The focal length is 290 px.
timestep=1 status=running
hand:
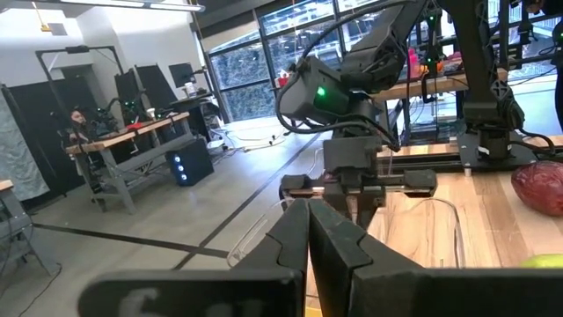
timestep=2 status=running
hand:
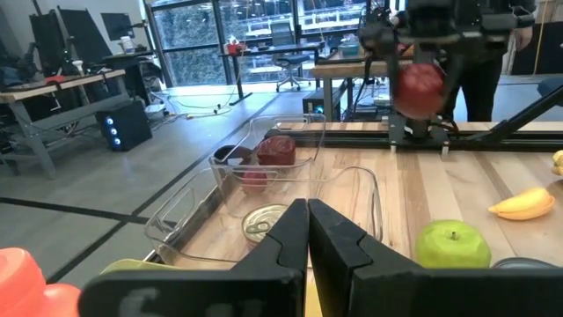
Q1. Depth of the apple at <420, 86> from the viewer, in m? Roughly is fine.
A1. 0.4

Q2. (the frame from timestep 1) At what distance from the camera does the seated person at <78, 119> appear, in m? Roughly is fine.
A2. 3.3

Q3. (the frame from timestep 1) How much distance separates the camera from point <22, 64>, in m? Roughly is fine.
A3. 4.2

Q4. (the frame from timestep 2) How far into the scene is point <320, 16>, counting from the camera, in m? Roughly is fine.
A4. 4.3

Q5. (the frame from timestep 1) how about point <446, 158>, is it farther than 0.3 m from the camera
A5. yes

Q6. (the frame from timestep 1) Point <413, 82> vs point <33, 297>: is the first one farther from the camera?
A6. no

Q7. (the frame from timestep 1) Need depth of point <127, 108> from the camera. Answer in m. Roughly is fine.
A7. 3.5

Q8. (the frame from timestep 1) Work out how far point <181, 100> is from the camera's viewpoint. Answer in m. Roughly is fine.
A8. 4.0

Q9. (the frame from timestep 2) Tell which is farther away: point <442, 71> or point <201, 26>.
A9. point <201, 26>

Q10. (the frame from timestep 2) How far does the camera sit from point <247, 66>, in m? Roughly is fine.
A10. 4.9

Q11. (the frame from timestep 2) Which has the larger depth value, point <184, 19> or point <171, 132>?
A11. point <184, 19>

